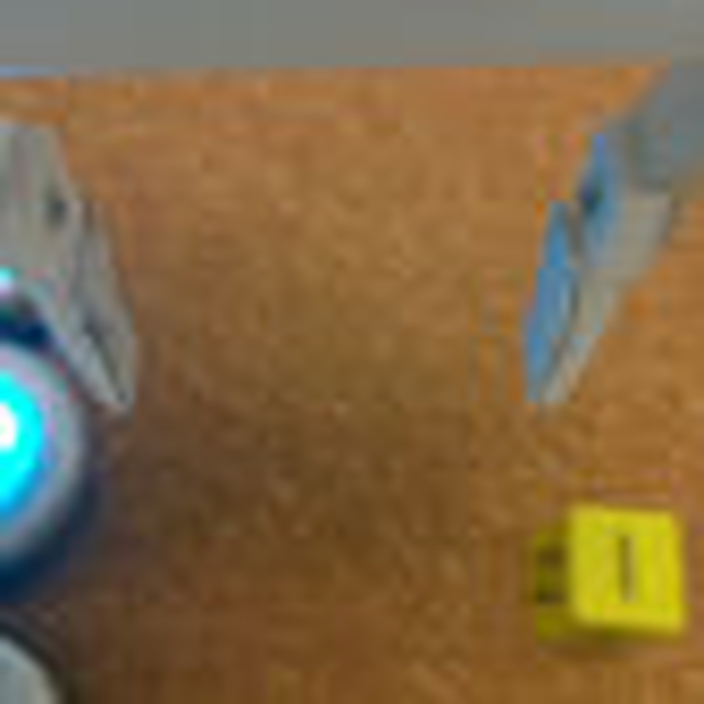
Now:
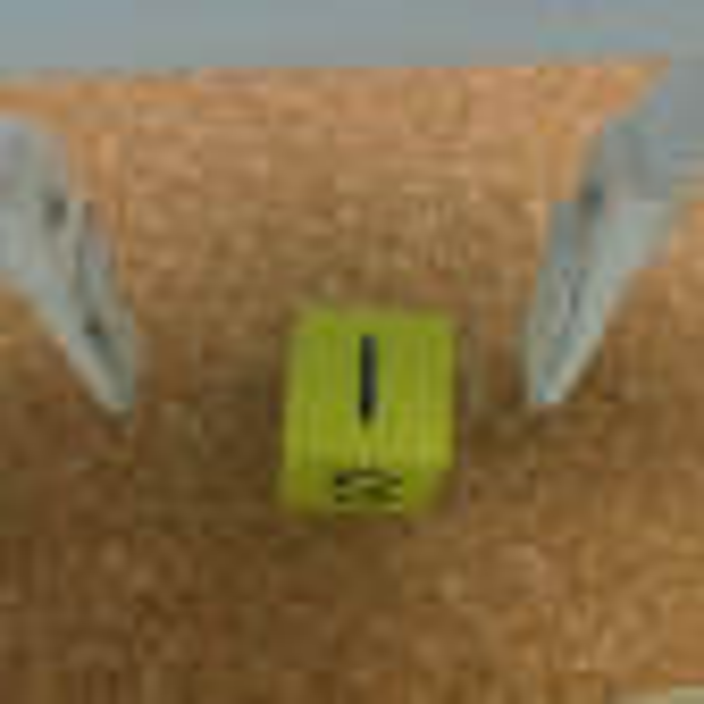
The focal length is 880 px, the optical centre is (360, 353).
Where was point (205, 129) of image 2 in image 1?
[448, 323]
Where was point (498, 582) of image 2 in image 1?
[687, 703]
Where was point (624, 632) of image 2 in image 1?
out of view
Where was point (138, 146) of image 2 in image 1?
[401, 335]
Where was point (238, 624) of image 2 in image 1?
out of view
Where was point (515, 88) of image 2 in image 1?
[671, 298]
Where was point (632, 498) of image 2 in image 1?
out of view
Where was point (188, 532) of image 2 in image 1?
[472, 656]
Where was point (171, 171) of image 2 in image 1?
[428, 358]
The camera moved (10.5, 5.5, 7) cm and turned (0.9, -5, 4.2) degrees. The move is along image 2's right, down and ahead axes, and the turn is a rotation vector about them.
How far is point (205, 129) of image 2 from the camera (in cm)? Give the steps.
In image 1: (448, 323)
Lens distortion: small
With the camera's turn undone = (448, 323) rotated by (-0.9, 5, -4.2) degrees = (524, 327)
Shift in x = 524 − 205 = 319 px
Pixels from centre = 524 − 360 = 164 px
Depth = (focal length × move right − pixels from centre × move ahead) ÷ shift = (880 × 10.5 − 164 × 7) ÷ 319 = (9240 − 1148) ÷ 319 = 8092 ÷ 319 = 25.4 cm
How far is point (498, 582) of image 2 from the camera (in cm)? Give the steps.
In image 1: (687, 703)
Lens distortion: small
With the camera's turn undone = (687, 703) rotated by (-0.9, 5, -4.2) degrees = (807, 704)
Shift in x = 807 − 498 = 309 px
Pixels from centre = 807 − 360 = 447 px
Depth = (focal length × move right − pixels from centre × move ahead) ÷ shift = (880 × 10.5 − 447 × 7) ÷ 309 = (9240 − 3129) ÷ 309 = 6111 ÷ 309 = 19.8 cm
